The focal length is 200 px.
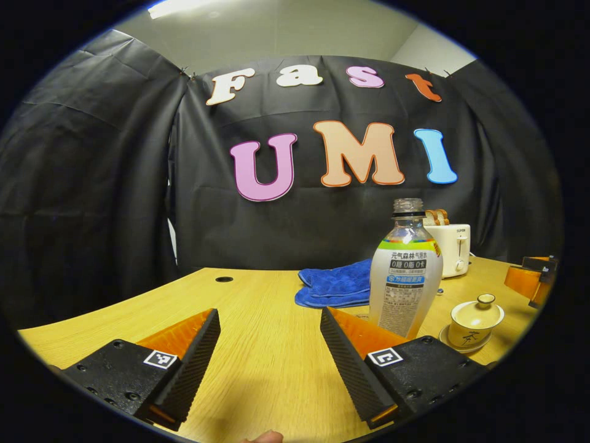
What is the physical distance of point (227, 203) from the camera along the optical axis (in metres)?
0.736

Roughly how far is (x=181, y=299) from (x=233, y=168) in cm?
61.5

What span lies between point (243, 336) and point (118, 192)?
2.360 feet

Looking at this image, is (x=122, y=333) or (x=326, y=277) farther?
(x=326, y=277)

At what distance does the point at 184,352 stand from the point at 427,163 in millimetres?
972

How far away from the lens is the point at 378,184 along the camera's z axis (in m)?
0.745

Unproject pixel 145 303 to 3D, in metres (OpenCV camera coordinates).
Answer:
(-0.310, 0.199, 0.295)

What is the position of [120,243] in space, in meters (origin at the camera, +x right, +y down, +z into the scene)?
(-0.637, 0.090, 0.507)

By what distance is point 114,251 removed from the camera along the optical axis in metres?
0.484

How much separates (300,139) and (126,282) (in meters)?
0.957

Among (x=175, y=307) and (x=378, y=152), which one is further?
(x=378, y=152)

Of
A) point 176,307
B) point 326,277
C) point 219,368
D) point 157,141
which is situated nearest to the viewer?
point 219,368

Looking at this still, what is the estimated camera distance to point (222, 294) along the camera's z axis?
1.319 ft

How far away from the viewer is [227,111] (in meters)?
0.779

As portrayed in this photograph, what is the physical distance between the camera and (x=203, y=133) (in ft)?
2.365

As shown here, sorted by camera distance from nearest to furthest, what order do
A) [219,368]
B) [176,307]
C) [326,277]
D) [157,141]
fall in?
[219,368] → [176,307] → [326,277] → [157,141]

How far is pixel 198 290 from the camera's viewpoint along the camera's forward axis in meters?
0.412

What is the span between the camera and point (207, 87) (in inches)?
30.33

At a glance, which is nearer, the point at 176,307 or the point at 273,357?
the point at 273,357

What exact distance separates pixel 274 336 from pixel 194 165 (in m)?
0.747

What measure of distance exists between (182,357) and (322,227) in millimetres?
684

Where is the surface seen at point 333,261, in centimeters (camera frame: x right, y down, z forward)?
(14.9, 17.2, 72.5)

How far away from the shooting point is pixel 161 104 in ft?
2.102
